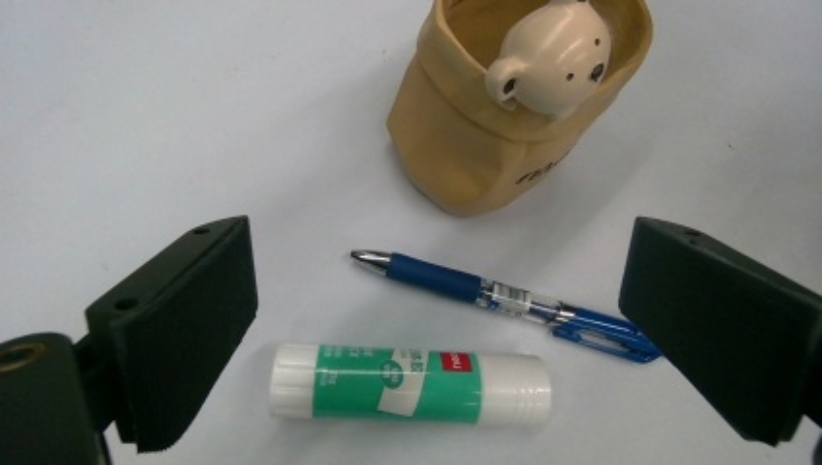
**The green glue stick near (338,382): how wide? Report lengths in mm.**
I'd put it at 23 millimetres.

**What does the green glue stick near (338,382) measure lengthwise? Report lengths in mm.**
Probably 94 millimetres.

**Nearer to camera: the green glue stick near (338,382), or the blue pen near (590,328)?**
Pretty sure it's the green glue stick.

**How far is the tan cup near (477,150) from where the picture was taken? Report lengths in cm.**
It's roughly 14.7 centimetres from the lens.

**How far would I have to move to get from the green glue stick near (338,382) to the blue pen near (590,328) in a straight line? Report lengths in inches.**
Estimated: 4.2 inches.

